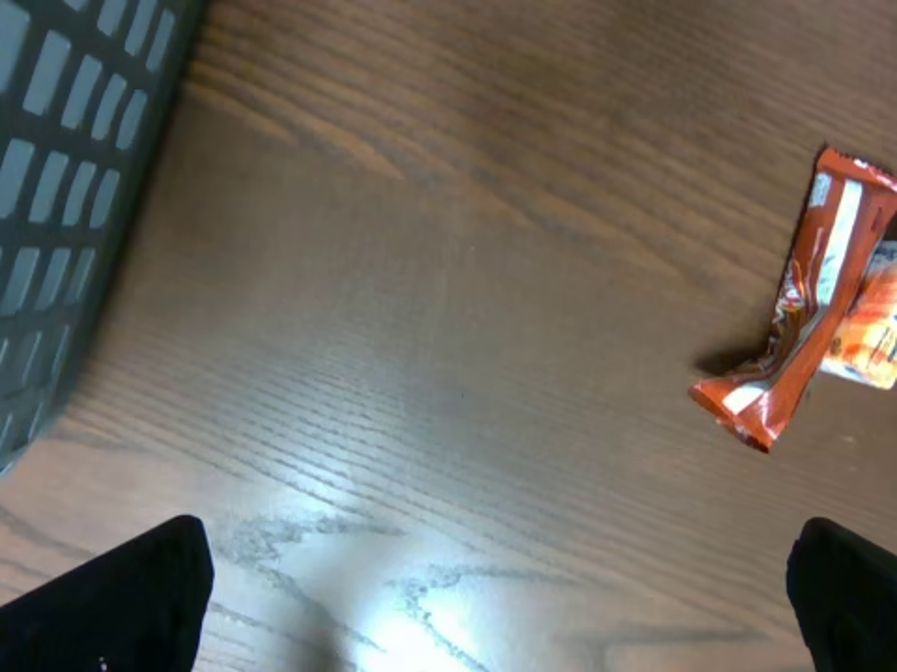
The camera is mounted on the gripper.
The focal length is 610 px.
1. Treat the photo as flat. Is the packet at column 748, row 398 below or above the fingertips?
above
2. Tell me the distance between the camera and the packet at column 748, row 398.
about 31.3 cm
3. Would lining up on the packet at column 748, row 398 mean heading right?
yes
